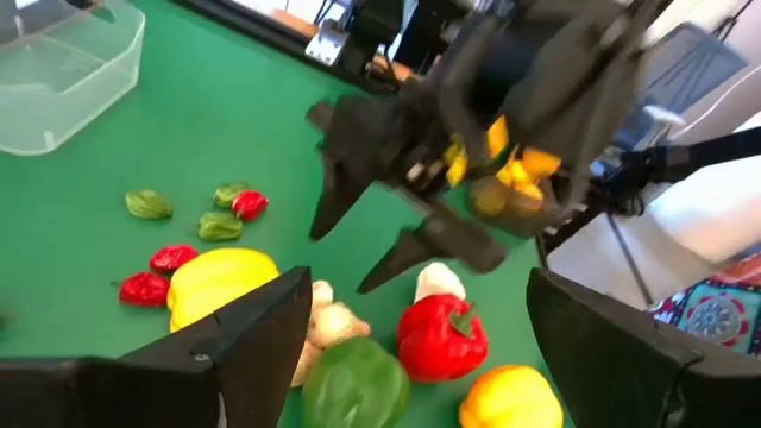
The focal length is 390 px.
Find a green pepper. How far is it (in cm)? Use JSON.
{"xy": [354, 392], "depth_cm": 27.1}
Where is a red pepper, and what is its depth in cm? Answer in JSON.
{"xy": [442, 334], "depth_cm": 32.6}
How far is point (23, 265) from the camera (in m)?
0.29
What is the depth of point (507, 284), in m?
0.52
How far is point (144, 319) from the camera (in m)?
0.31
